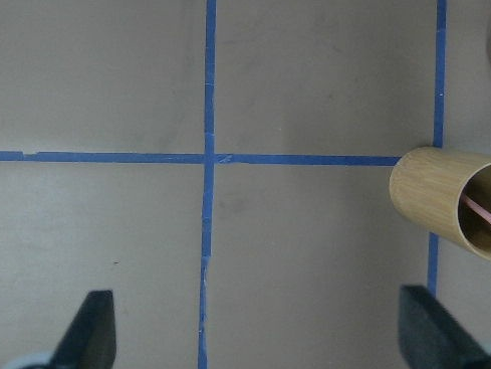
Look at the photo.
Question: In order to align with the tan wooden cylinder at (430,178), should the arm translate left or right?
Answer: right

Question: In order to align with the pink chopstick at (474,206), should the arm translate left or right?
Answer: right

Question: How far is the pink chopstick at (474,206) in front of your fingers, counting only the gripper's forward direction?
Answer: 0.241 m

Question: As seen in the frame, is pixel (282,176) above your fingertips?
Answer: yes

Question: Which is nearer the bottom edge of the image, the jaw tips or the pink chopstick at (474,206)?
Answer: the jaw tips

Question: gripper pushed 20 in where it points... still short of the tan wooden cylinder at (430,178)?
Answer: no

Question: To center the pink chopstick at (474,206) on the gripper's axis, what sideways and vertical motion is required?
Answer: 0.208 m to the right, 0.036 m down

